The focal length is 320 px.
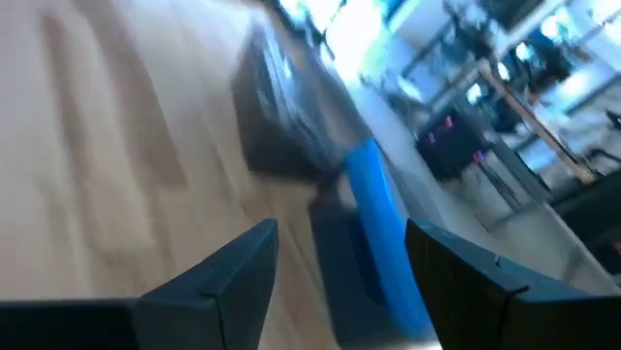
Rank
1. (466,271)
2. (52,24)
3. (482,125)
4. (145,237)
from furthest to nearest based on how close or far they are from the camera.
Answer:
(482,125), (52,24), (145,237), (466,271)

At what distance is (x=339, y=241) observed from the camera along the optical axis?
0.380 metres

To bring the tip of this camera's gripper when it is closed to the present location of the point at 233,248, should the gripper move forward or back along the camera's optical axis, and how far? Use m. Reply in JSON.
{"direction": "back", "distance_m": 0.028}

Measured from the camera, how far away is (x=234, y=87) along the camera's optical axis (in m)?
0.432

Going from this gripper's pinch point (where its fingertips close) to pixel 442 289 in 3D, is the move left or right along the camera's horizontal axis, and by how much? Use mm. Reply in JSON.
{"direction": "right", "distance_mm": 22}

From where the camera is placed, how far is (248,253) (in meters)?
0.078

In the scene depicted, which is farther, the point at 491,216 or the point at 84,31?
the point at 491,216

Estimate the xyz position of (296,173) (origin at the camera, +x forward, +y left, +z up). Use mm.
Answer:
(392, 25, 3)

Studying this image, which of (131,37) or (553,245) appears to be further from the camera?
(553,245)

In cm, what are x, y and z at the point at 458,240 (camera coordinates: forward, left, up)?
(8.5, -3.8, -1.7)

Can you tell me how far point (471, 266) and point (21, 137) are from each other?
1.046ft

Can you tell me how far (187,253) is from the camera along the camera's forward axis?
0.262m

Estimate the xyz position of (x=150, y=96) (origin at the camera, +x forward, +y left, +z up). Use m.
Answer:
(0.348, 0.184, 0.088)

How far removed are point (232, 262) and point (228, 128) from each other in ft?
1.115

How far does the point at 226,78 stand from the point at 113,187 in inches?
9.95

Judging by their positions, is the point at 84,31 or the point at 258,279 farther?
the point at 84,31

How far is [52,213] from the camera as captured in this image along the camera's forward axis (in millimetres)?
222

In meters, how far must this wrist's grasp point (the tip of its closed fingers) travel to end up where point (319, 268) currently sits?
0.240

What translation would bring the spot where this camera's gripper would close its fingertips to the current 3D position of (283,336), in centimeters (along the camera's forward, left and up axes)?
(15.7, 3.8, -11.8)

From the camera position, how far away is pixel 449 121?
2656 mm

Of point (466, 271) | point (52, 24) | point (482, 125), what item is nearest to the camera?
point (466, 271)

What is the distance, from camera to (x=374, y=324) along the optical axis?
1.090 ft

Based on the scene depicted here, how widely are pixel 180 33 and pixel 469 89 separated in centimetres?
298.2

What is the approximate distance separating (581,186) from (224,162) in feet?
9.299

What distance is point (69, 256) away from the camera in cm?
21.2

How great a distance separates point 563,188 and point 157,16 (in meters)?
2.901

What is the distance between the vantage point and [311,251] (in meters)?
0.343
